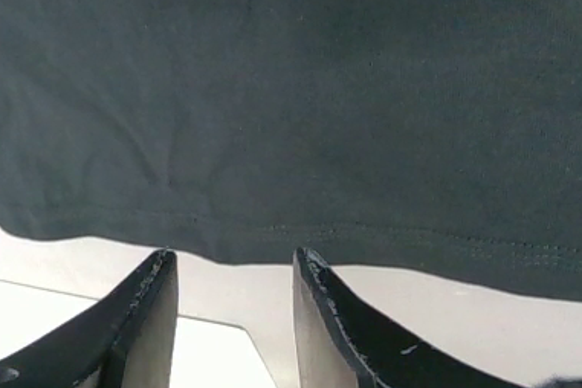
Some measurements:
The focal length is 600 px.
lateral correction for the black cloth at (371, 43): 4.0 centimetres to the right
the black cloth approach depth from the fingertips: 6.1 centimetres
